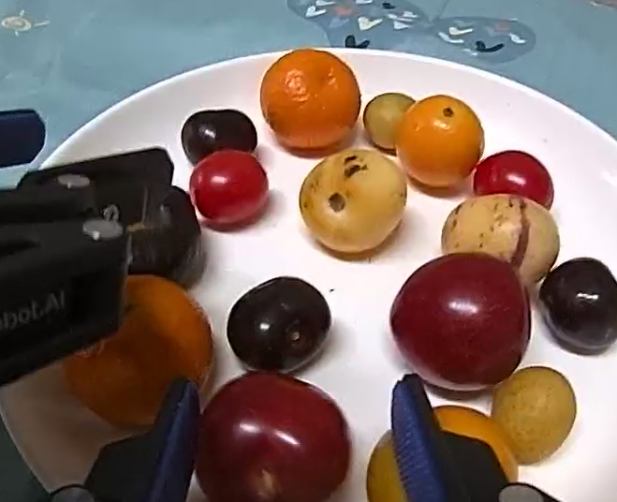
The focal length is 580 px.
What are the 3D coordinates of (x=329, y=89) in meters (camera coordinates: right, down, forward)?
(0.009, -0.070, 0.243)

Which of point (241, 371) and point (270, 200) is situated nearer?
point (241, 371)

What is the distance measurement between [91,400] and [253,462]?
5.5 cm

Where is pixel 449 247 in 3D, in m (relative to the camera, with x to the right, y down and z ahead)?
(0.048, -0.001, 0.190)

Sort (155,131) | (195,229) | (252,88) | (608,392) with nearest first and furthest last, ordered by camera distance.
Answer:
1. (608,392)
2. (195,229)
3. (155,131)
4. (252,88)

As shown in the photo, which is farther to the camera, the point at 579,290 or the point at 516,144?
the point at 516,144

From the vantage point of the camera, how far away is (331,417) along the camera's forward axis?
0.132 m

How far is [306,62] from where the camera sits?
9.67 inches

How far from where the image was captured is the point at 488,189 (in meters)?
0.218

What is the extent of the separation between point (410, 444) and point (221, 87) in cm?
20.9

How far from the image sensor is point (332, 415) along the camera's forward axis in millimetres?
133

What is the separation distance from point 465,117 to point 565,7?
0.268 metres

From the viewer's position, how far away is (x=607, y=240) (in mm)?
211

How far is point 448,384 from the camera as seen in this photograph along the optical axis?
163mm

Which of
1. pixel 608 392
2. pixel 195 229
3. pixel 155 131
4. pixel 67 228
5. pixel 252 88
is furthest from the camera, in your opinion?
pixel 252 88

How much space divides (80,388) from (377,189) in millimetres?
116

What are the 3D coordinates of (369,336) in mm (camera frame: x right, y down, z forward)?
(20, 29, 191)

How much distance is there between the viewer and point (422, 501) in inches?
3.64

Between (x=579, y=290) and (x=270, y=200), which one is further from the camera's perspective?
(x=270, y=200)

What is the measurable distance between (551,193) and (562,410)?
0.328 ft

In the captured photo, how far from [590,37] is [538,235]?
0.269 metres

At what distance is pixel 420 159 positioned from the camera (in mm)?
228

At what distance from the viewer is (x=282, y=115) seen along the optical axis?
0.246 meters
